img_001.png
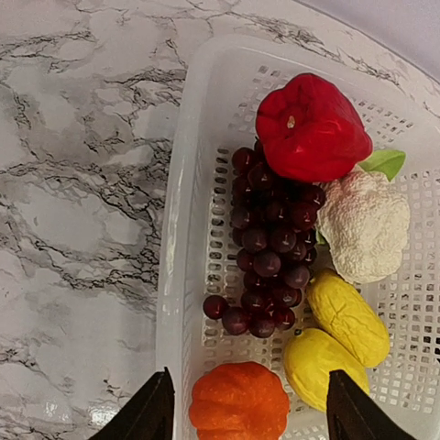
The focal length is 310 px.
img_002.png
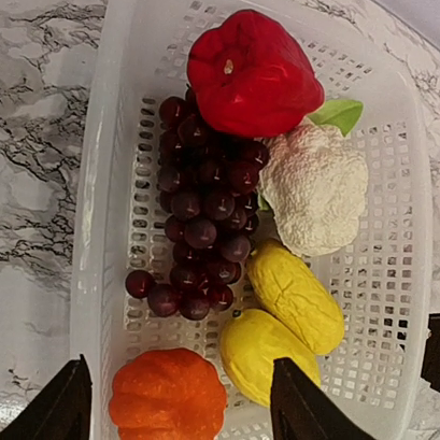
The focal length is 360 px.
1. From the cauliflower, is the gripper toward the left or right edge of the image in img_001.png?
left
